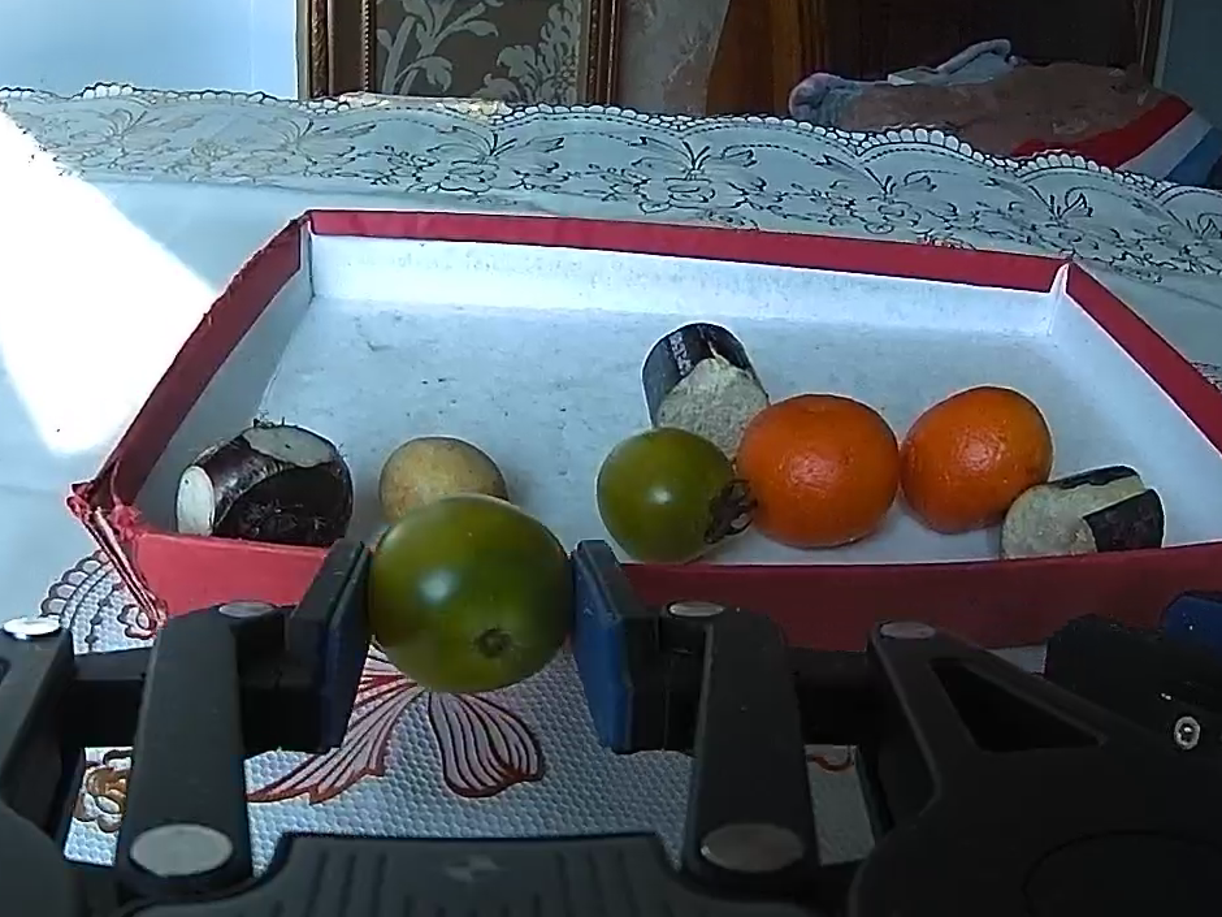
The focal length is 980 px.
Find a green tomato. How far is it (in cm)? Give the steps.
Position in the image: (667, 493)
Opposite edges: (605, 526), (732, 463)
Size in the image = sqrt((732 - 605)**2 + (526 - 463)**2) = 142 px
Physical size ~ 3.4 cm
Depth = focal length * physical size / size in the image = 980 * 3.4 / 142 = 23.5 cm
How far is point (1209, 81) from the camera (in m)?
2.70
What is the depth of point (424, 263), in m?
0.36
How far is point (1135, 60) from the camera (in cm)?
217.4
